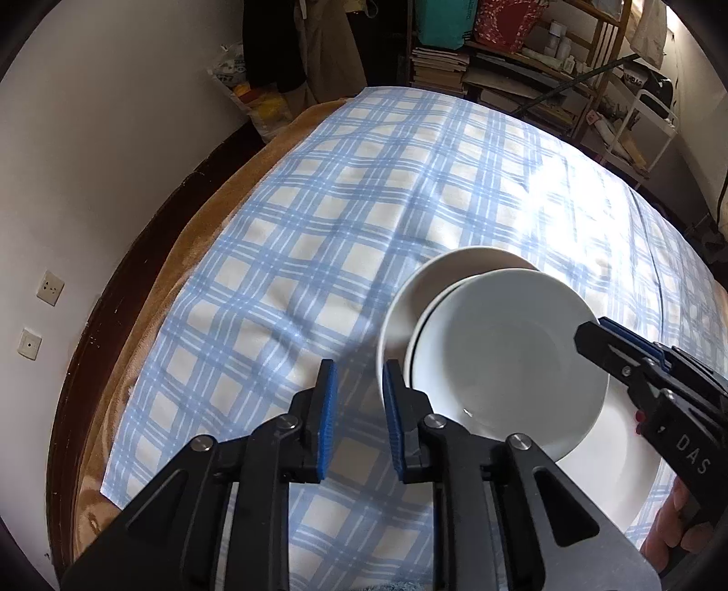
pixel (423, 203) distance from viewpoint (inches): 9.9
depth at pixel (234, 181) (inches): 15.4
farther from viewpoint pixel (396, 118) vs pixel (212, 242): pixel (396, 118)
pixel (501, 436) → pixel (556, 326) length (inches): 2.7
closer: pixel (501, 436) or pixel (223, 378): pixel (501, 436)
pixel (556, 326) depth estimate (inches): 5.0
